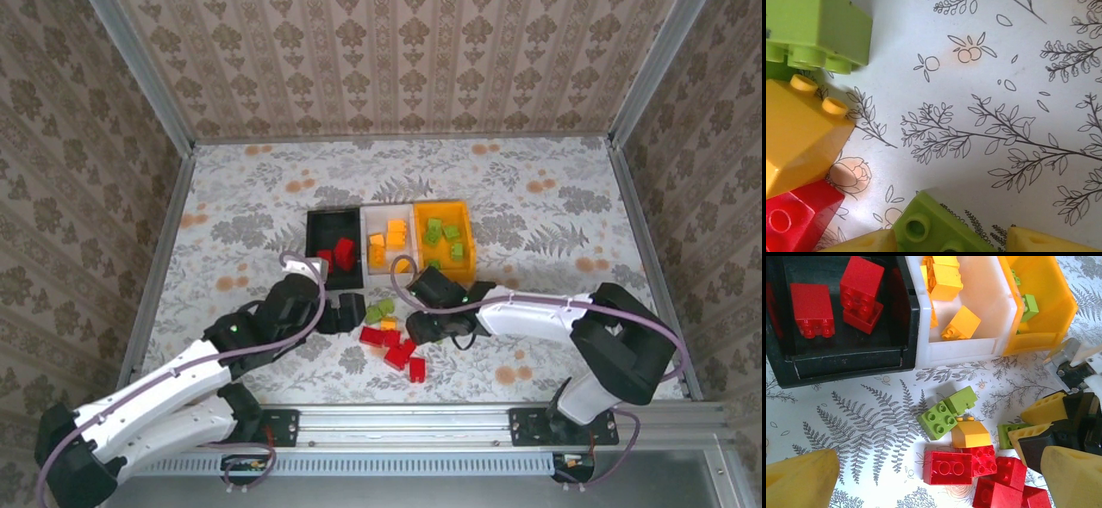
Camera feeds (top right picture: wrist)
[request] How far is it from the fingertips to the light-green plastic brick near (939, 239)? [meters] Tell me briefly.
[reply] 0.005 metres in a straight line.
